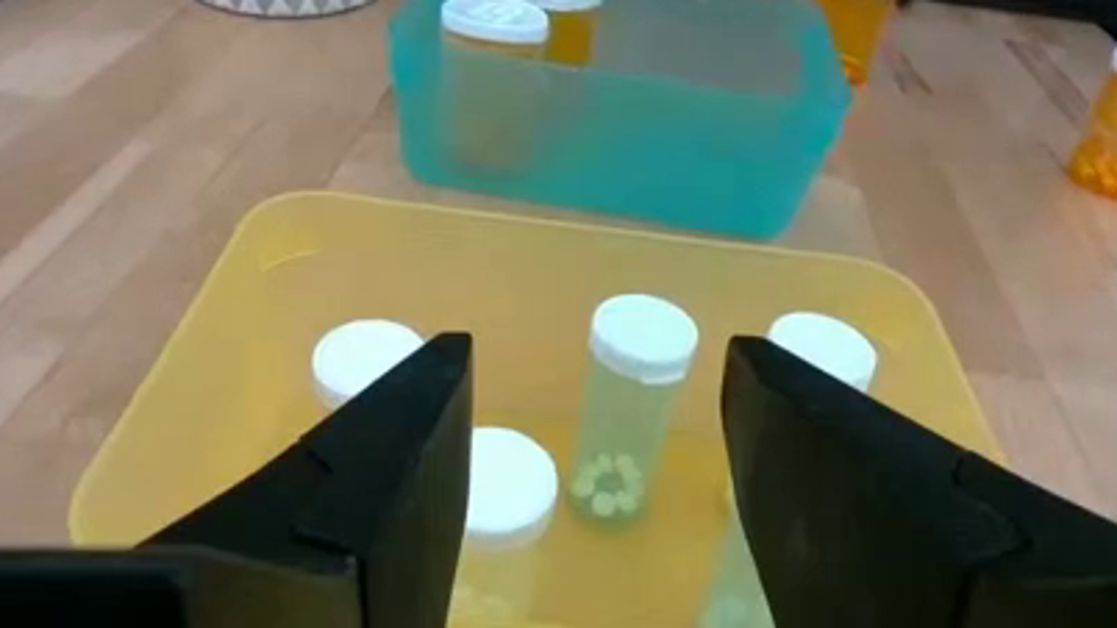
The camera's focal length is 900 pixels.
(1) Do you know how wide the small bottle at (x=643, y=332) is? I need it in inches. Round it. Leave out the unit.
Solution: 1
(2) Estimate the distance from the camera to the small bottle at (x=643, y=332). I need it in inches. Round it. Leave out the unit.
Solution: 9
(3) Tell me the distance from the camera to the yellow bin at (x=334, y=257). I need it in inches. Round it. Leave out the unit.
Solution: 10
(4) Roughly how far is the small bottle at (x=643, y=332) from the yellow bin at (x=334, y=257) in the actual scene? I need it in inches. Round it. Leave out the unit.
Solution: 4
